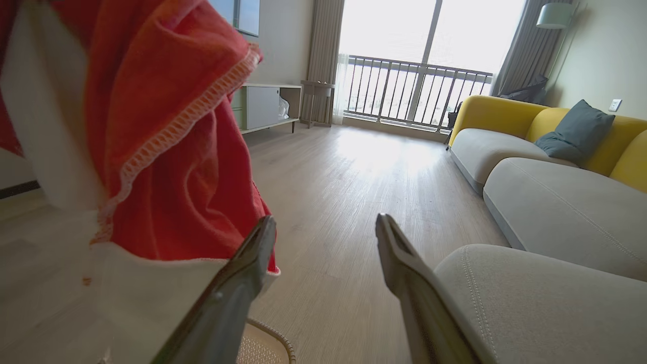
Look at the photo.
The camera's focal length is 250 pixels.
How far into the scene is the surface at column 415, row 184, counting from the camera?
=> 66 in
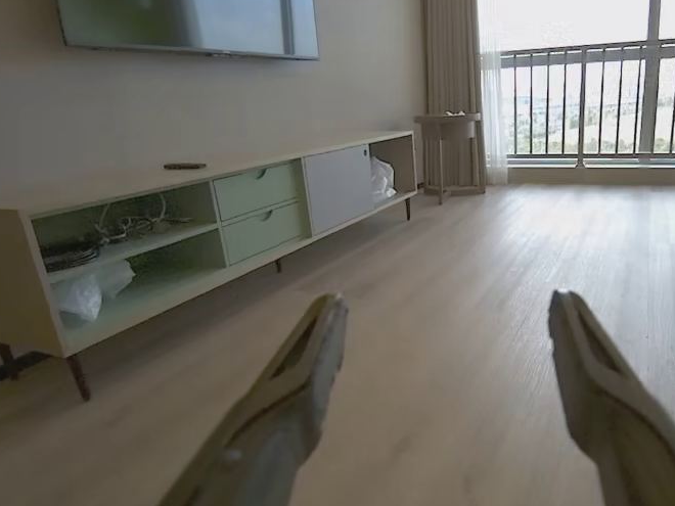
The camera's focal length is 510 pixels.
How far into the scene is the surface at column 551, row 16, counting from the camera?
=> 123 in
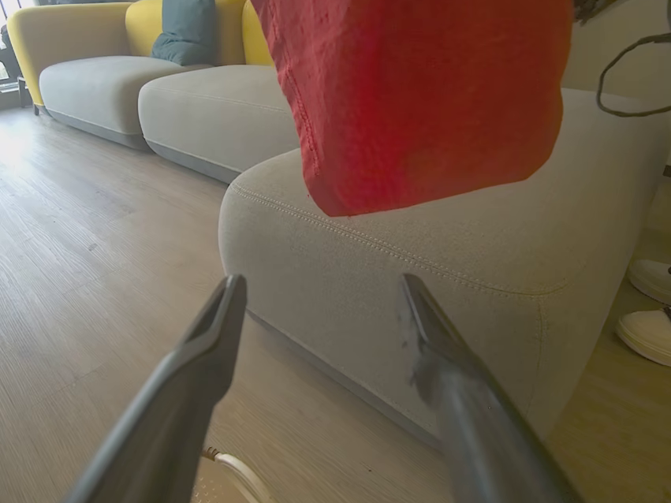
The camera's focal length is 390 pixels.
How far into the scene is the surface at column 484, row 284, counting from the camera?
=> 16 in
